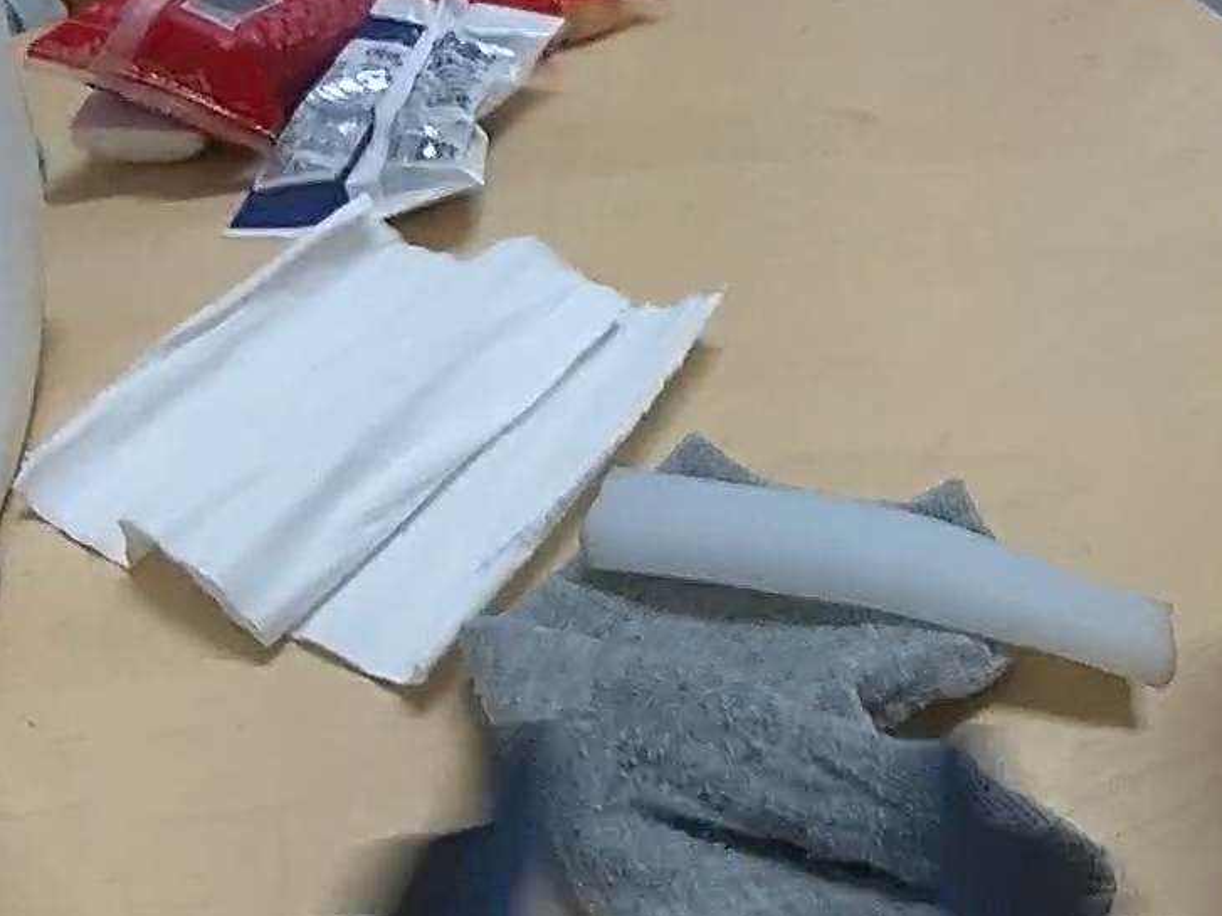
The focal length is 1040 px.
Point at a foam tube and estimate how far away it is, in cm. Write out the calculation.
Pixel: (804, 545)
Opposite edges: (594, 505), (1172, 628)
Apparent span = √((1172 − 594)² + (628 − 505)²) = 591 px
Physical span ≈ 10.9 cm
Depth = focal length × physical span ÷ apparent span = 1040 × 10.9 ÷ 591 = 19.2 cm
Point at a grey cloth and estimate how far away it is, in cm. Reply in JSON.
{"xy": [738, 810], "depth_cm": 15.3}
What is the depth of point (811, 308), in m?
0.26
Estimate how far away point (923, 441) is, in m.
0.23
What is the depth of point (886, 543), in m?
0.18
